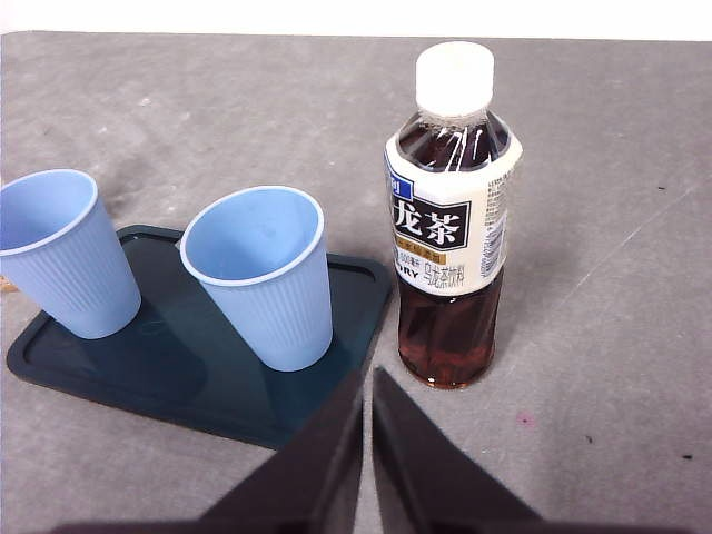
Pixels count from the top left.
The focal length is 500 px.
1. How far does pixel (365,324) lie from the point of view of this shot? A rough figure will do. Tell me briefly.
I'd say 363 millimeters.
2. How far does pixel (470,403) lie from the point of view of this shot? A rough figure will do. Tell me briefly.
I'd say 321 millimeters.
3. How far does pixel (238,353) lie from the point of view of this shot? A rough figure will do. Tell me briefly.
I'd say 358 millimeters.
4. How far does pixel (346,83) lie from the point of view of this shot? A rough figure will do. Tell me briefly.
I'd say 605 millimeters.
